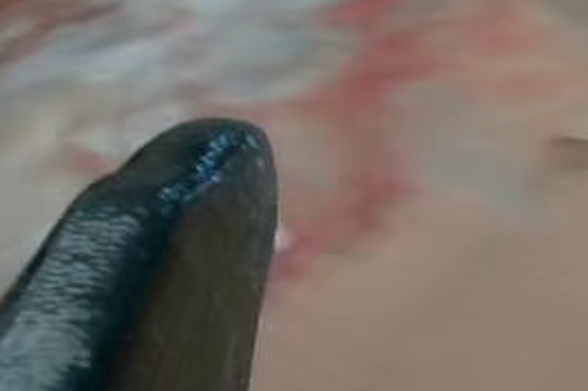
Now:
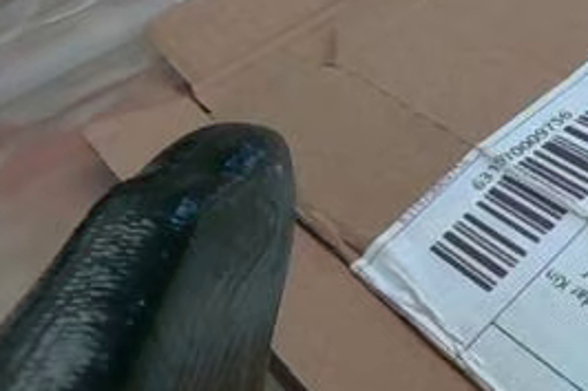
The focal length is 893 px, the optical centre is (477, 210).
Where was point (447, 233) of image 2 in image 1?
out of view
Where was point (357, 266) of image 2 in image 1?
out of view
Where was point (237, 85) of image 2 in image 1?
out of view
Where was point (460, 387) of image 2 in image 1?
out of view
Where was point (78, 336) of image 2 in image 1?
on the gripper
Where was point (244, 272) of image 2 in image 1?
on the gripper
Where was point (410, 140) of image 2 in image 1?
out of view
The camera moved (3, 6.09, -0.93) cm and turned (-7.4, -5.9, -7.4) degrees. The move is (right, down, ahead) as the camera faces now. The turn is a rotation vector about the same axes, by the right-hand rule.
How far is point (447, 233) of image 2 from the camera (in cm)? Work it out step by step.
In image 1: out of view, so can't triangulate
Depth by eye ~ 14.3 cm
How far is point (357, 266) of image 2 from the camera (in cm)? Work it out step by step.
In image 1: out of view, so can't triangulate
Depth by eye ~ 14.2 cm
